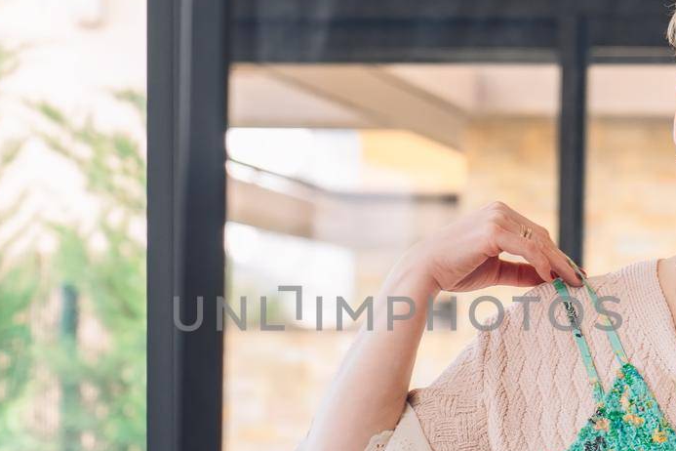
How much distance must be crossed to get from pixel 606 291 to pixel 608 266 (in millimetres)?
23

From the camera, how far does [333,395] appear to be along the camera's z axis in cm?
126

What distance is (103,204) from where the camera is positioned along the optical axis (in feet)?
5.65

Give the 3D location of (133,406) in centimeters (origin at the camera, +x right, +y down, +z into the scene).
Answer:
(-26, 23, 170)

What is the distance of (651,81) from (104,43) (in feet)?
2.49

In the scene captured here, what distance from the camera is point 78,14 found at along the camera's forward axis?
1730mm

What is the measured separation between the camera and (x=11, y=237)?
175 cm

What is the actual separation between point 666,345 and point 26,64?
3.12 feet

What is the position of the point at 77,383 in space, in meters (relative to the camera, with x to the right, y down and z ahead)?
(-0.33, 0.20, 1.71)

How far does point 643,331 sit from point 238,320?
1.24ft

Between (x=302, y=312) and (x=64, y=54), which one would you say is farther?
(x=64, y=54)

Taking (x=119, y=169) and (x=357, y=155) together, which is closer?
(x=357, y=155)

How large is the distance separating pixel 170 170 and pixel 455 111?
1.39 ft

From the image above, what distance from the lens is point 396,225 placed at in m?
1.27

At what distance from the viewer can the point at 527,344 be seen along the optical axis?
4.05 feet

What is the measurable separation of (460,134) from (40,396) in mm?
742

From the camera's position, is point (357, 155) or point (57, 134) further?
point (57, 134)

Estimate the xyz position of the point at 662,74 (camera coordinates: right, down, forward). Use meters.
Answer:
(0.30, -0.14, 1.22)

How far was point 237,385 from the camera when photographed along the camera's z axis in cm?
127

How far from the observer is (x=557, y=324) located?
4.04 ft

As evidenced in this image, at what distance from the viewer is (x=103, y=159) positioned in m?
1.73
